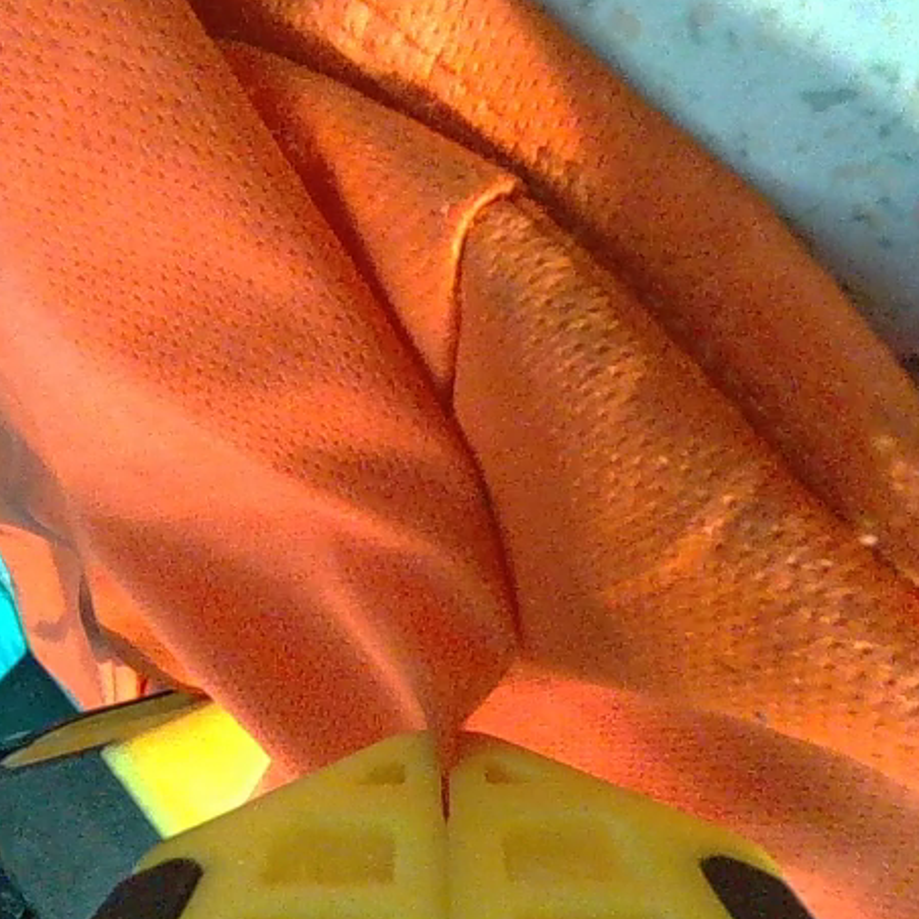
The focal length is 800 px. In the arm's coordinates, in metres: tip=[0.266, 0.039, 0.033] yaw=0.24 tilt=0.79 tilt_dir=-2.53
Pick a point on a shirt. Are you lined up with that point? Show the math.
Shirt: pixel (291, 389)
Where the gripper would land if lowered vertically: (510, 710)
Error right in the picture ≈ -0.026 m
Error up in the picture ≈ 0.039 m
Picture right, in the arm's axes = (cos(yaw), sin(yaw)) = (cos(0.24), sin(0.24)) = (0.971, 0.238)
Picture up, in the arm's axes = (-sin(yaw), cos(yaw)) = (-0.238, 0.971)
Move = error right × picture right + error up × picture up = -0.026 × (0.971, 0.238) + 0.039 × (-0.238, 0.971) = (-0.035, 0.032) m
Target = tip + move = (0.266, 0.039) + (-0.035, 0.032) = (0.231, 0.071) m
Distance to move = √((-0.035)² + 0.032²) = 0.047 m
Lined up (within 0.02 m)? 0.047 ≥ 0.02, so no
